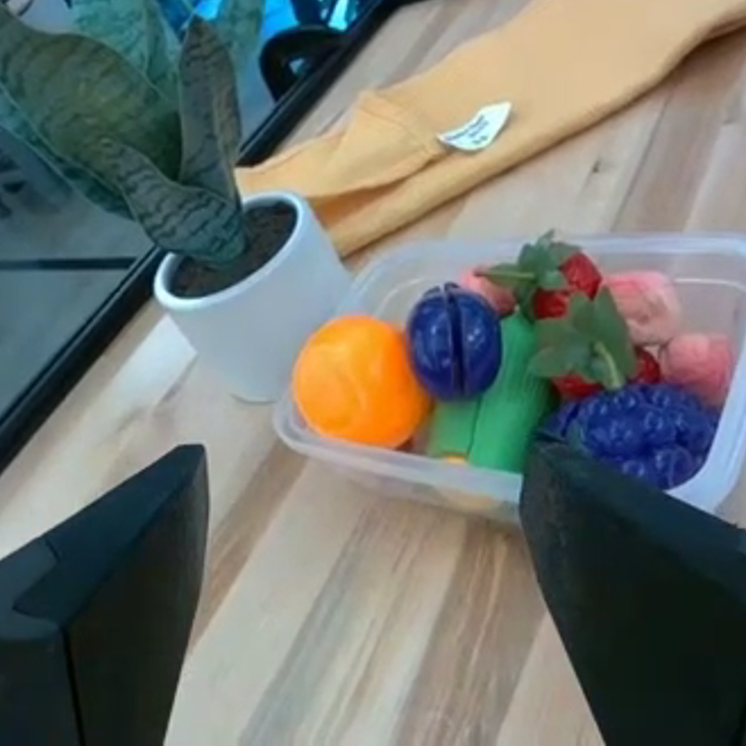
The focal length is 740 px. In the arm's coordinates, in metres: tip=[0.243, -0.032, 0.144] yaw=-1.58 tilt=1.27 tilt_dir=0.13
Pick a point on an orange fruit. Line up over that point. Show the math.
Orange fruit: at (361, 382)
Going straight down, the gripper lands: below the picture
Gap right in the picture: about -0.027 m
Gap up in the picture: about 0.134 m
Picture right, in the arm's axes = (cos(yaw), sin(yaw)) = (cos(-1.58), sin(-1.58)) = (-0.009, -1.000)
Picture up, in the arm's axes = (-sin(yaw), cos(yaw)) = (1.000, -0.009)
Move = gap right * picture right + gap up * picture up = -0.027 * (-0.009, -1.000) + 0.134 * (1.000, -0.009) = (0.134, 0.026) m
New position = tip + move = (0.243, -0.032) + (0.134, 0.026) = (0.377, -0.006) m
Distance to move = sqrt(0.134^2 + 0.026^2) = 0.136 m
Lined up before the move (within 0.02 m)? 0.136 >= 0.02, so no
